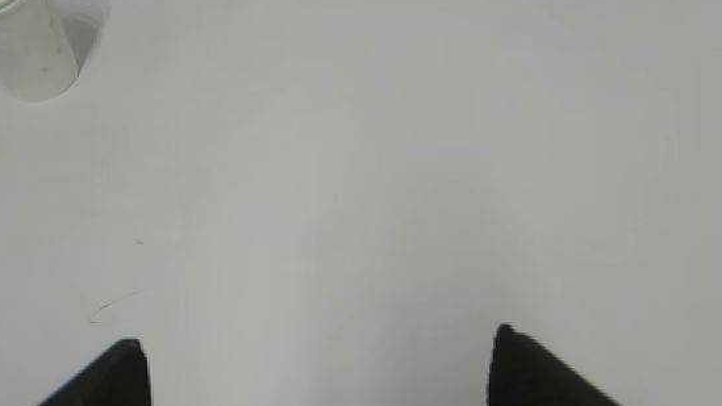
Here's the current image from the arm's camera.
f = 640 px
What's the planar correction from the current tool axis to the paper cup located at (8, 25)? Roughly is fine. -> 19 cm to the left and 3 cm up.
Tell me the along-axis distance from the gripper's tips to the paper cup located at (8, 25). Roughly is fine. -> 34 cm.
